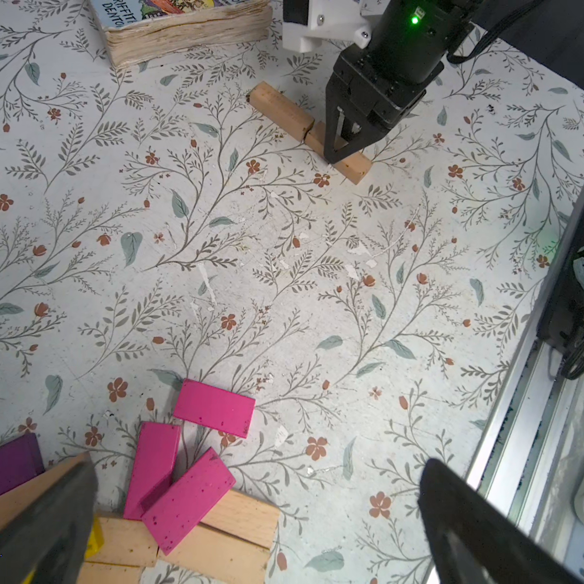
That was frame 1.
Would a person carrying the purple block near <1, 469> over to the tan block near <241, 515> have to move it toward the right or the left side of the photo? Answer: Right.
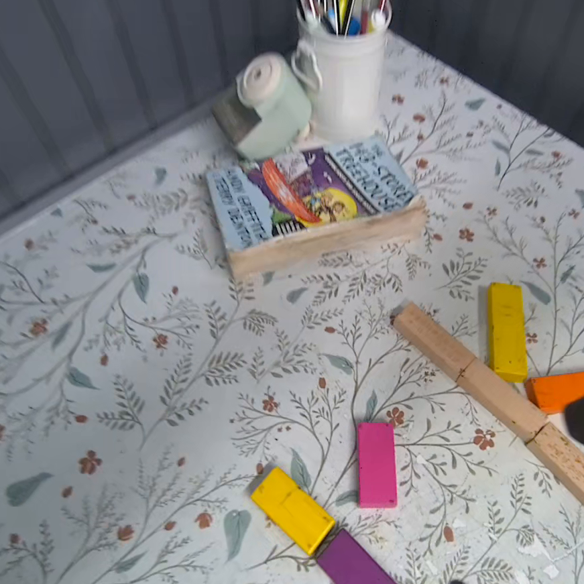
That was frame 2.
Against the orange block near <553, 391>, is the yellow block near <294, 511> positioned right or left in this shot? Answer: Left.
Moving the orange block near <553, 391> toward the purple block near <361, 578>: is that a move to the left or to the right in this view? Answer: Left.
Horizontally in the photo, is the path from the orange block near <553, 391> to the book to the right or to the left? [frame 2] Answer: Left.
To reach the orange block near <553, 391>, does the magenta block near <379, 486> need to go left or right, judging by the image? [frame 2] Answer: Right.
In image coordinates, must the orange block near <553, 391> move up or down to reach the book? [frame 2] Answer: Up.
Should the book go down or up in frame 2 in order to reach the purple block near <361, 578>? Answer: Down.
